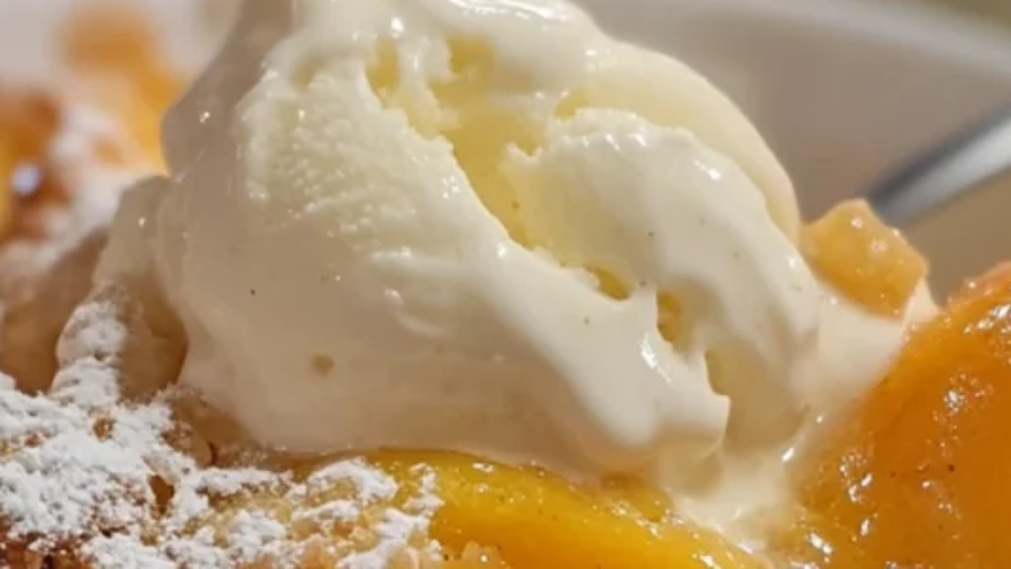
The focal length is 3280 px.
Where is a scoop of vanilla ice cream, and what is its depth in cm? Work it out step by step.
Position in the image: (484, 235)
Edges: (171, 123), (872, 367)
Size in the image = sqrt((872 - 171)**2 + (367 - 123)**2) = 742 px
Actual size ~ 6.3 cm
Depth = focal length * actual size / size in the image = 3280 * 6.3 / 742 = 27.8 cm
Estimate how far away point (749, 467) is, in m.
0.282
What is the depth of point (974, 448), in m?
0.277
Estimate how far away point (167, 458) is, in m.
0.278
